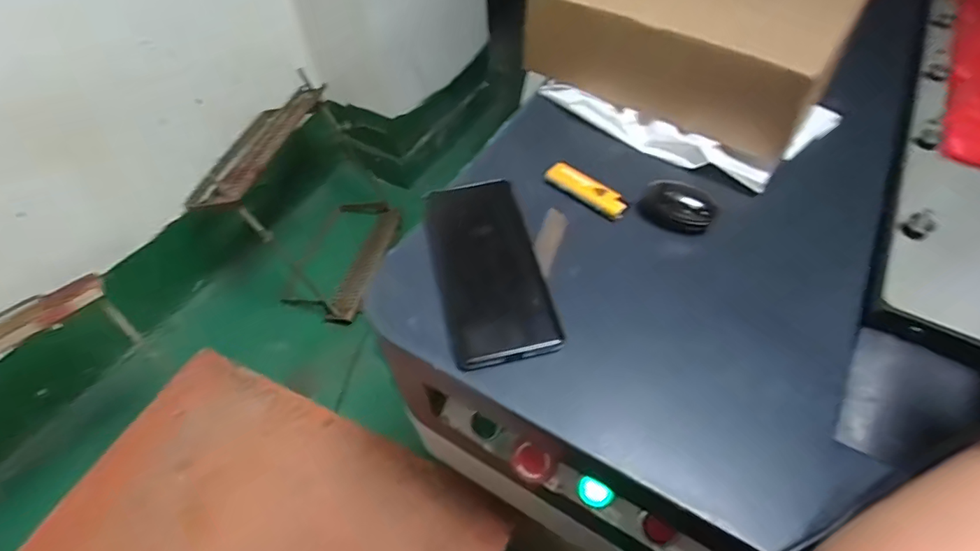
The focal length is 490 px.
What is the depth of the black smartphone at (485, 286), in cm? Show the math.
Opposite edges: (471, 184), (512, 361)
Real size across the view ≈ 14.2 cm
Size in pixels = √((512 - 471)² + (361 - 184)²) = 182 px
Distance from the camera = focal length · real size / size in pixels = 490 · 14.2 / 182 = 38.2 cm
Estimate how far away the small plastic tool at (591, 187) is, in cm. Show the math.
Opposite edges: (549, 168), (624, 212)
Real size across the view ≈ 7.6 cm
Size in pixels = √((624 - 549)² + (212 - 168)²) = 87 px
Distance from the camera = focal length · real size / size in pixels = 490 · 7.6 / 87 = 42.8 cm
